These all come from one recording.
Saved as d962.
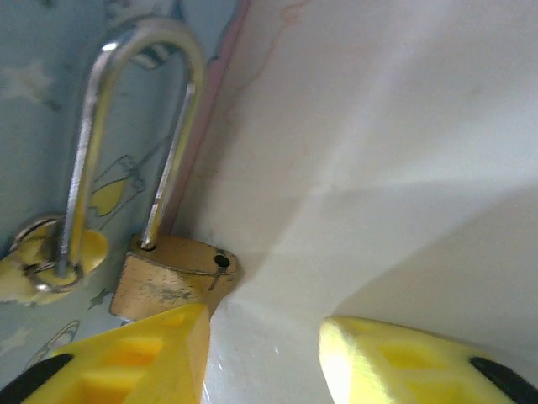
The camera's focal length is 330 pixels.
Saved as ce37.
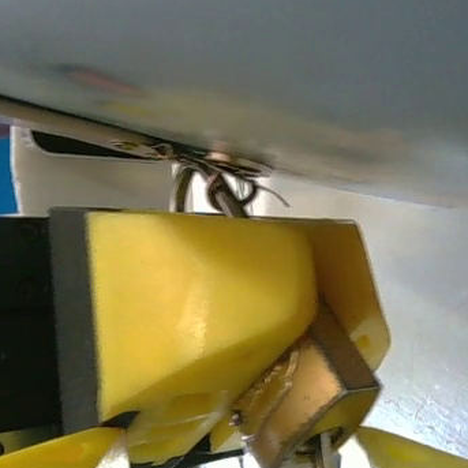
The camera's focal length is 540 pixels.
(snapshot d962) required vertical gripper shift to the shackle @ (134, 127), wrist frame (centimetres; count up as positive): +5.6
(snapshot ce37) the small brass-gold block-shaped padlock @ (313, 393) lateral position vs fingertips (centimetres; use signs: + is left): -1.1
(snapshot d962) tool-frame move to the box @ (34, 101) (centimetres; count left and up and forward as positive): (+3.8, +6.4, -1.7)
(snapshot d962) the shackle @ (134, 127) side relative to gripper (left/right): left
